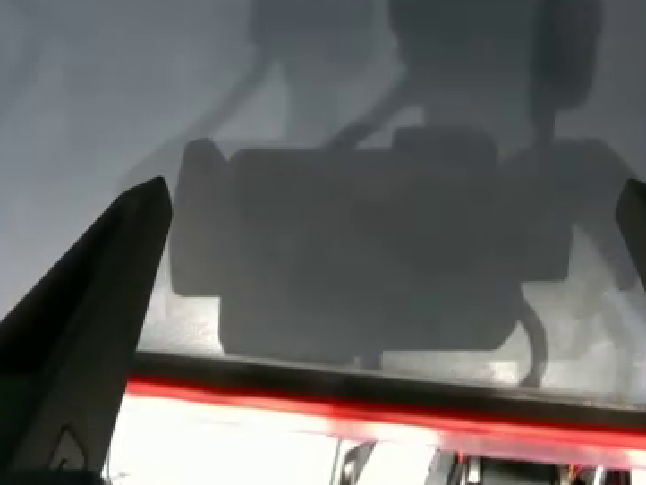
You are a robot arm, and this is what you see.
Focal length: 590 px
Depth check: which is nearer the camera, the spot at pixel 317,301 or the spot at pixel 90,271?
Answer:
spot at pixel 90,271
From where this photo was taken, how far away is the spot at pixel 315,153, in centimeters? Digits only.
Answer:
14.1
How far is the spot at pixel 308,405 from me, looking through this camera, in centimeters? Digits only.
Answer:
15.3
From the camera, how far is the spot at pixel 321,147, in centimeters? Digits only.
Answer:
14.1
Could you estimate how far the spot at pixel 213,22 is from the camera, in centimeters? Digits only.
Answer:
13.9
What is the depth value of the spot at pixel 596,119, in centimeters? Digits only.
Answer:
13.8
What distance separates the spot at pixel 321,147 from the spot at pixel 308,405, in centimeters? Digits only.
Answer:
6.7
